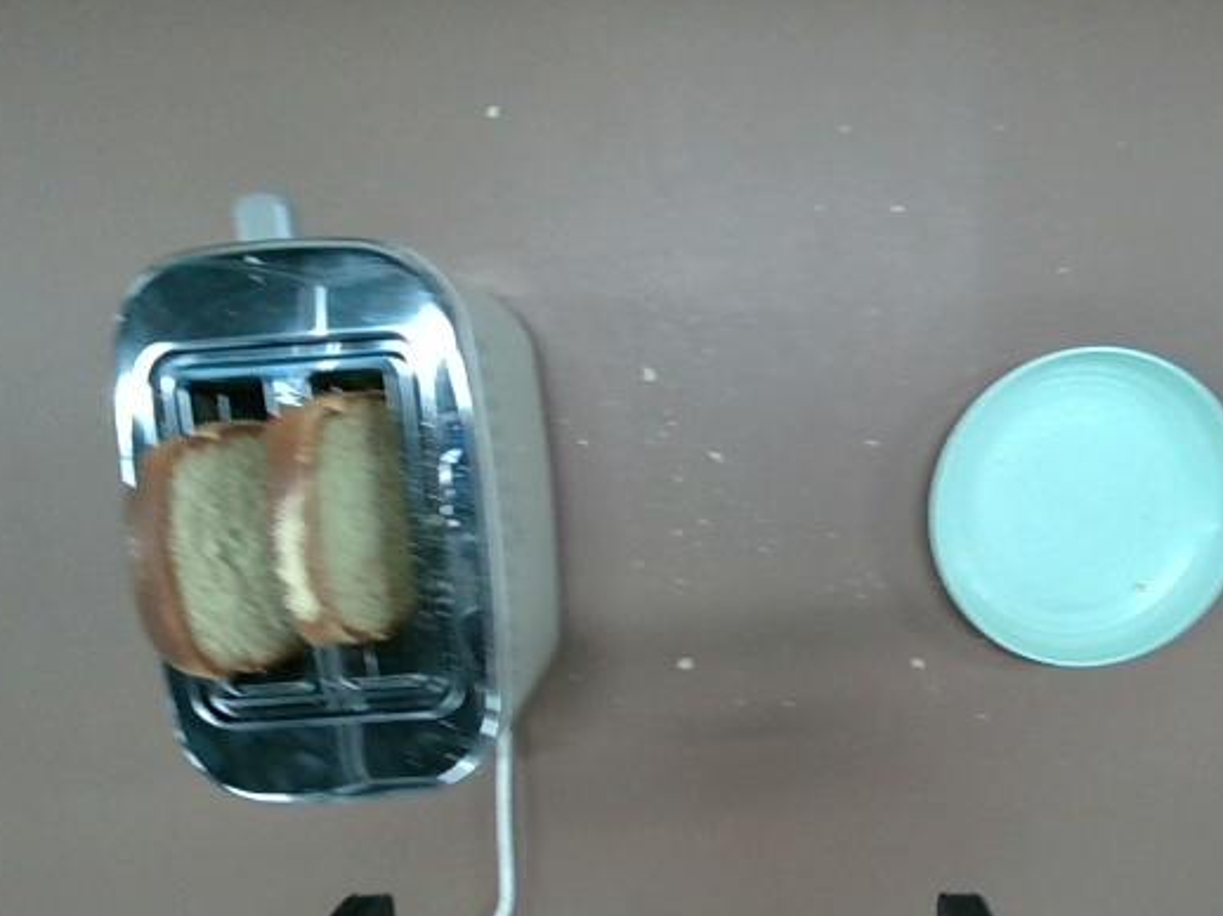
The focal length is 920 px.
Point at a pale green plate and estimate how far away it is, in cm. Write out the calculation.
Location: (1089, 492)
Edges: (974, 622), (1206, 390)
Span in pixels = sqrt((1206 - 974)^2 + (622 - 390)^2) = 328 px
True span: about 19.9 cm
Depth = focal length * true span / span in pixels = 920 * 19.9 / 328 = 55.8 cm
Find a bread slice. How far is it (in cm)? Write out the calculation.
Location: (345, 563)
Edges: (328, 396), (352, 642)
Span in pixels = sqrt((352 - 328)^2 + (642 - 396)^2) = 247 px
True span: about 10.1 cm
Depth = focal length * true span / span in pixels = 920 * 10.1 / 247 = 37.6 cm
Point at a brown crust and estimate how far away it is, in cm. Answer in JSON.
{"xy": [157, 586], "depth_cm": 35.5}
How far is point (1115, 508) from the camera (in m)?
0.580
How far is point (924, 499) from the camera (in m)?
0.581
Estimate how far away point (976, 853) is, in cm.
62.1
